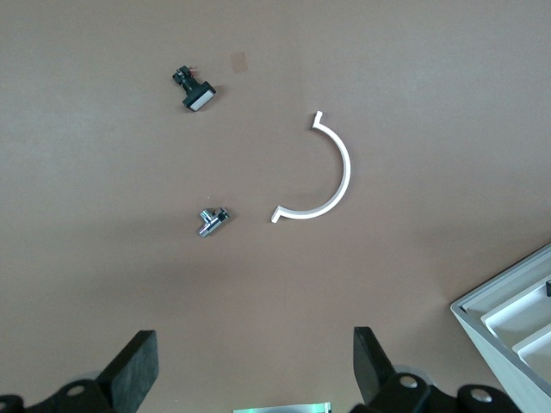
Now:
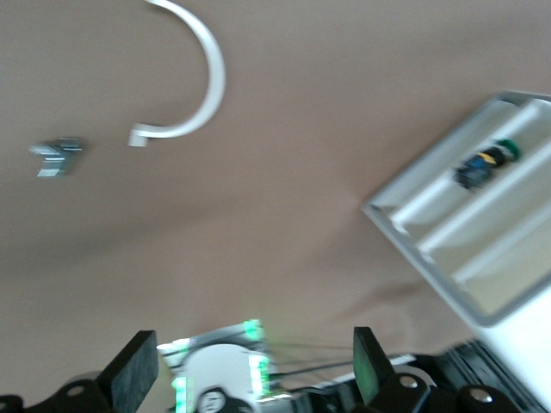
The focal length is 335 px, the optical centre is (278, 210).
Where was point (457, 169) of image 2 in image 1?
[548, 284]
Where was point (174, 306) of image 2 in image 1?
[258, 370]
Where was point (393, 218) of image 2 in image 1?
[485, 320]
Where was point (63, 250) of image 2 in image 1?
[186, 296]
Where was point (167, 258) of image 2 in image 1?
[266, 321]
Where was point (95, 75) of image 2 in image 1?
[257, 166]
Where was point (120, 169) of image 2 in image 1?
[253, 237]
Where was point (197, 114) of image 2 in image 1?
[323, 204]
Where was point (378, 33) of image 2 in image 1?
[476, 164]
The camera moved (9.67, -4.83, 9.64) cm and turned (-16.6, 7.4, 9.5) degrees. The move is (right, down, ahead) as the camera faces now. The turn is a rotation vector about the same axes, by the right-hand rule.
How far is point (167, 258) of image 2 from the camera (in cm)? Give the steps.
Same point in image 1: (266, 321)
Lens distortion: small
With the camera's turn undone = (266, 321) rotated by (16.6, -7.4, -9.5) degrees = (234, 225)
Disparity in x = 234 - 167 = 67 px
Pixels from centre = 234 - 278 = -44 px
Depth = (focal length * move right - pixels from centre * move ahead) / disparity = (335 * 9.67 - (-44) * 9.64) / 67 = (3239.45 - (-424.16)) / 67 = 3663.61 / 67 = 54.7 cm
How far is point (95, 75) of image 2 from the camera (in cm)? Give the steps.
Same point in image 1: (257, 166)
Lens distortion: small
With the camera's turn undone = (257, 166) rotated by (16.6, -7.4, -9.5) degrees = (193, 67)
Disparity in x = 193 - 95 = 98 px
Pixels from centre = 193 - 278 = -85 px
Depth = (focal length * move right - pixels from centre * move ahead) / disparity = (335 * 9.67 - (-85) * 9.64) / 98 = (3239.45 - (-819.4)) / 98 = 4058.85 / 98 = 41.4 cm
